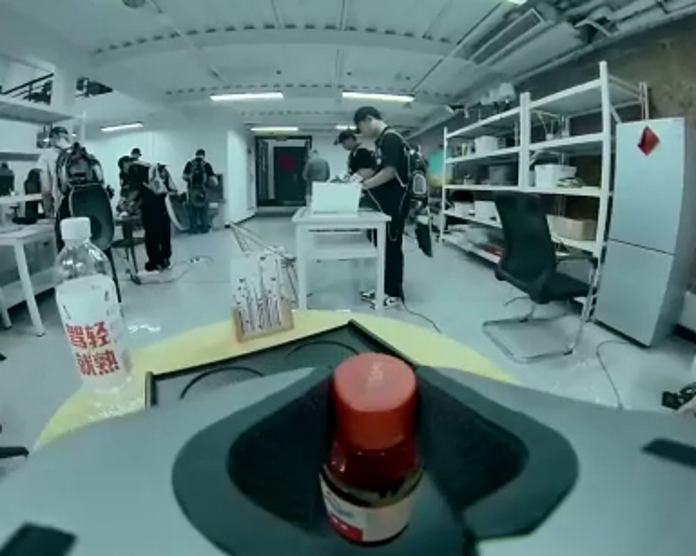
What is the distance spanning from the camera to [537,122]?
2373 millimetres

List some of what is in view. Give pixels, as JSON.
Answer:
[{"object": "small bottle", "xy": [372, 448]}]

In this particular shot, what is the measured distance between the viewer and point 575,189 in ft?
5.612

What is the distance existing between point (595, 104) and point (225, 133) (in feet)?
18.533

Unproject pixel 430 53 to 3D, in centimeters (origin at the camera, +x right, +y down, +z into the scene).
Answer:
(99.5, -279.6, 262.1)

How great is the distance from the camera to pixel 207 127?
14.654 ft

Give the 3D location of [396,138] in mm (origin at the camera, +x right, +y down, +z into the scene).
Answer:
(339, -1008, 1789)

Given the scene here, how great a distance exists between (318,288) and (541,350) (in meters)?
1.942

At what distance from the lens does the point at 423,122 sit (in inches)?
184.71

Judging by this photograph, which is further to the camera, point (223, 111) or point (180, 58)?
point (223, 111)

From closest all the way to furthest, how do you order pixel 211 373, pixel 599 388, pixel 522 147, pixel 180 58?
pixel 211 373
pixel 599 388
pixel 522 147
pixel 180 58

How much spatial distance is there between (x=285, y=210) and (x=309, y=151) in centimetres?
127.3

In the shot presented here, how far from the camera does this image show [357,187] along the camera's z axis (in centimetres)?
175.5

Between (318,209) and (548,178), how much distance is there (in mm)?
2076

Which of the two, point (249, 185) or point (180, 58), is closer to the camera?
point (180, 58)

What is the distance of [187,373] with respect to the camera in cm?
26.3

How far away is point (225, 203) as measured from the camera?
4923mm

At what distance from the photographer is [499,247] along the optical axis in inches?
123.37
